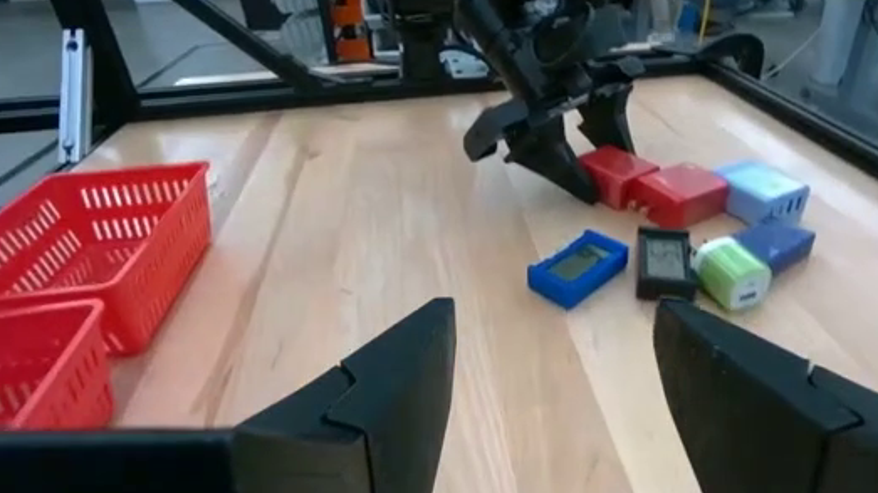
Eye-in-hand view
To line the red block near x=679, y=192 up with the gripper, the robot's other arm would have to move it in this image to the left.
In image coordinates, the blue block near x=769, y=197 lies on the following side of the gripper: right.
